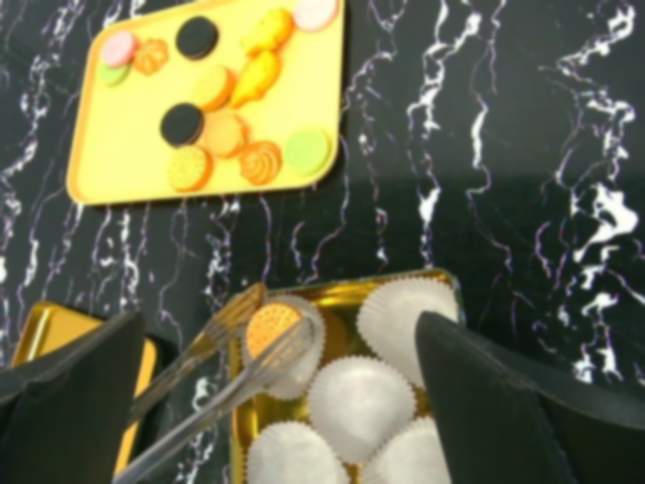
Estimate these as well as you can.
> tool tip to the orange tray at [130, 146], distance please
16.7 inches
